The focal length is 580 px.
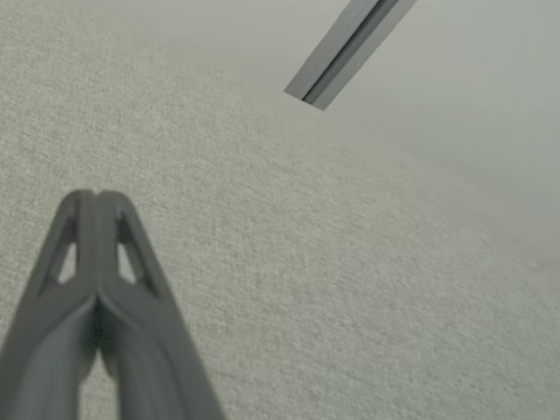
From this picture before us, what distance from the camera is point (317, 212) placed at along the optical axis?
12.93 inches

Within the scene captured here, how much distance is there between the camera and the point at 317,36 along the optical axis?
75.0 centimetres

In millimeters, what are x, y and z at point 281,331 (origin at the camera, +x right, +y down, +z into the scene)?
(0, 48, 245)

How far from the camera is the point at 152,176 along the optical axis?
0.267 meters

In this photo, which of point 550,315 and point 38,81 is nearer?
point 38,81

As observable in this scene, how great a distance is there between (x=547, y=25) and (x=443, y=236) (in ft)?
1.645

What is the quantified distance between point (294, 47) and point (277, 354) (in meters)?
0.584

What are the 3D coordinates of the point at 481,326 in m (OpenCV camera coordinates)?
(0.099, 0.058, 0.337)

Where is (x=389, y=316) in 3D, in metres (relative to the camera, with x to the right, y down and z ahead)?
(0.048, 0.048, 0.295)

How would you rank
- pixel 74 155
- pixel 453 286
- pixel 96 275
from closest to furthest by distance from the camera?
pixel 96 275 → pixel 74 155 → pixel 453 286

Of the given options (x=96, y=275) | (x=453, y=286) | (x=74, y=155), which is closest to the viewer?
(x=96, y=275)

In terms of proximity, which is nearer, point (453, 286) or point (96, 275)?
point (96, 275)

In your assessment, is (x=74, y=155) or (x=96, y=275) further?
(x=74, y=155)

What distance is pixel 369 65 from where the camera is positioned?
0.789 meters

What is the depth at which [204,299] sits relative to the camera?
23.1 cm

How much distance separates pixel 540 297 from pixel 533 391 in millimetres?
101

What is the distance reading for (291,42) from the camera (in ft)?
2.465

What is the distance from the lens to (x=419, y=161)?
1.616 ft

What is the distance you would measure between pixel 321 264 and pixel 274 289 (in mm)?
40

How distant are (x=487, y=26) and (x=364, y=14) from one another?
14.7cm

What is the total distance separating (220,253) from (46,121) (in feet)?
0.328

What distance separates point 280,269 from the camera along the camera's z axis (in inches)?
10.71

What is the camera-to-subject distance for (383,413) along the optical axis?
0.816 feet
